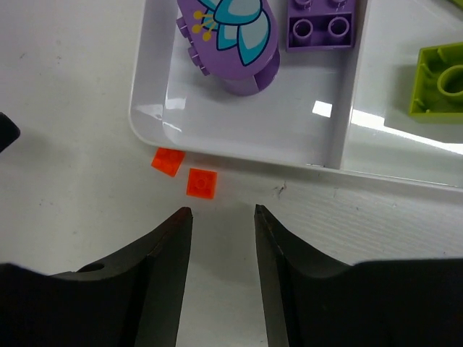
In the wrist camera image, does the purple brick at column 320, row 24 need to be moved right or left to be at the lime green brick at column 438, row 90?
right
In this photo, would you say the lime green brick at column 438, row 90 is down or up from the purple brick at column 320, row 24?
down
